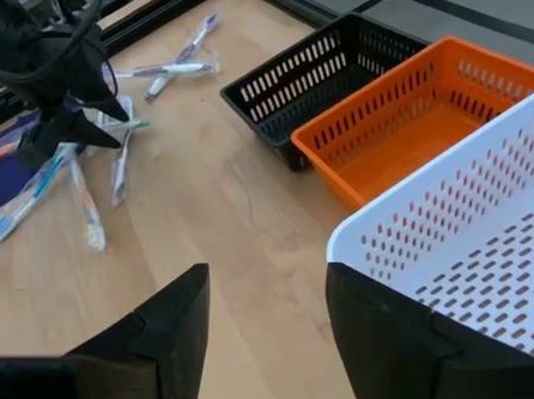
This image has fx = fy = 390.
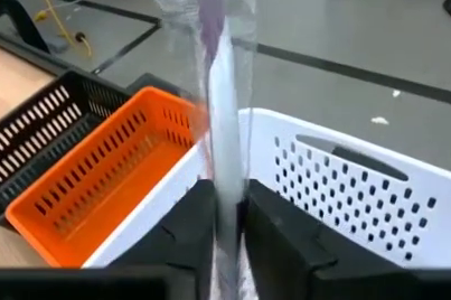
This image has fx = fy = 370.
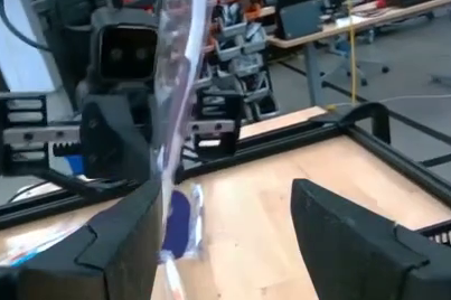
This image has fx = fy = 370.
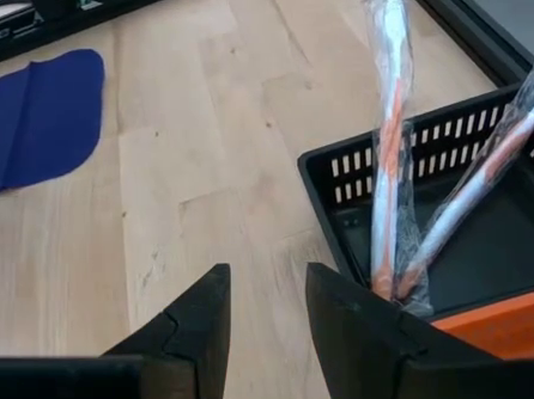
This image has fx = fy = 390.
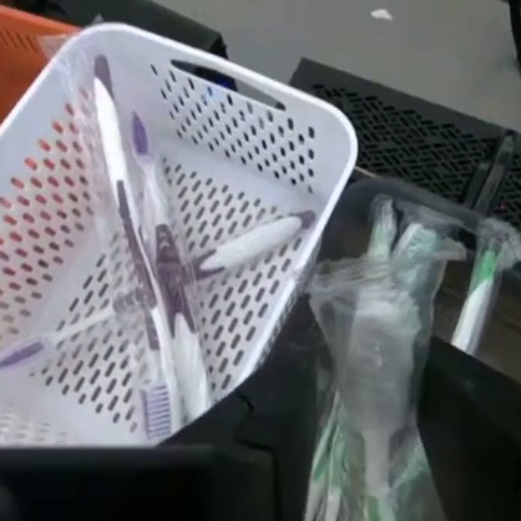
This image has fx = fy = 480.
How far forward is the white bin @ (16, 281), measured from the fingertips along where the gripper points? 13.0 cm.
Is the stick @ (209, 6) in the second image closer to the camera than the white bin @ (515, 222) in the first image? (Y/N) Y.
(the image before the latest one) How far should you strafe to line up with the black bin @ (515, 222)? 16.0 cm to the right.
